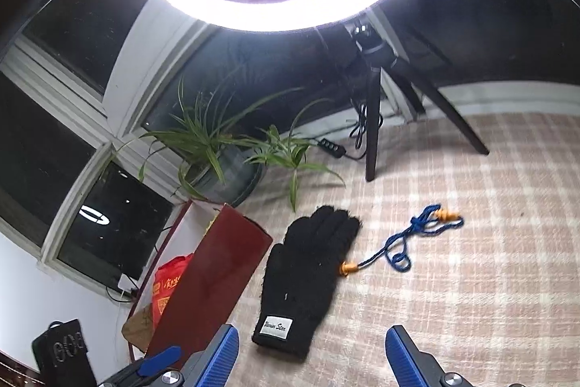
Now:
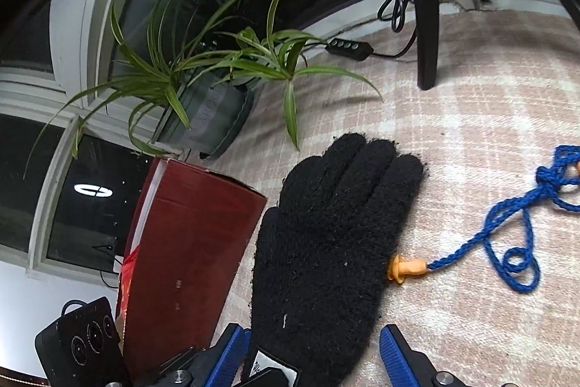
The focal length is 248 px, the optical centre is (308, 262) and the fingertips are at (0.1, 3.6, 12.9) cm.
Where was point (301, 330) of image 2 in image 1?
[295, 301]
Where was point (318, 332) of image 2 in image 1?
[303, 301]
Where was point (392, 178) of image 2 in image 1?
[344, 227]
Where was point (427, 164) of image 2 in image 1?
[362, 221]
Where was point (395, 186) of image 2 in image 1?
[345, 231]
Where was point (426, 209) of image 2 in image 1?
[359, 242]
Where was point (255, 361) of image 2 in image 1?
[265, 322]
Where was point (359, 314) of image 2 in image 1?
[325, 290]
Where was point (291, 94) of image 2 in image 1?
[295, 177]
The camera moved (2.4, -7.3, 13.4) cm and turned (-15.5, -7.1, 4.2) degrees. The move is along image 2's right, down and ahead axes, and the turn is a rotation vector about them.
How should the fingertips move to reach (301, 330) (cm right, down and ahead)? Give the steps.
In image 1: (295, 301)
Lens distortion: small
Without the rotation = (295, 301) rotated by (15.5, 7.1, -4.2) degrees = (326, 233)
Disparity in y = 233 − 330 = -97 px
Pixels from centre = 233 − 262 = -29 px
Depth = (focal length × move down − pixels from centre × move ahead) ÷ disparity = (248 × (-7.3) − (-29) × 13.4) ÷ (-97) = (-1810.4 − (-388.6)) ÷ (-97) = -1421.8 ÷ (-97) = 14.7 cm
Right of the camera = (x − centre x) × depth ÷ focal length = (301 − 308) × 14.7 ÷ 248 = -0.4 cm
Down from the camera = (y − centre y) × depth ÷ focal length = (330 − 262) × 14.7 ÷ 248 = 4.0 cm
From the fingertips = (right, down, depth) − fingertips = (-0.4, 4.0, 14.7) − (0.1, 3.6, 12.9) = (-0.5, 0.4, 1.8) cm
Between the fingers? no
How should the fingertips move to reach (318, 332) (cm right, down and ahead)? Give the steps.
In image 1: (303, 301)
Lens distortion: small
Without the rotation = (303, 301) rotated by (15.5, 7.1, -4.2) degrees = (334, 233)
Disparity in y = 233 − 332 = -99 px
Pixels from centre = 233 − 262 = -29 px
Depth = (focal length × move down − pixels from centre × move ahead) ÷ disparity = (248 × (-7.3) − (-29) × 13.4) ÷ (-99) = (-1810.4 − (-388.6)) ÷ (-99) = -1421.8 ÷ (-99) = 14.4 cm
Right of the camera ≈ 0.6 cm
Down from the camera ≈ 4.2 cm
From the fingertips = (right, down, depth) − fingertips = (0.6, 4.2, 14.4) − (0.1, 3.6, 12.9) = (0.5, 0.6, 1.5) cm
Between the fingers? maybe
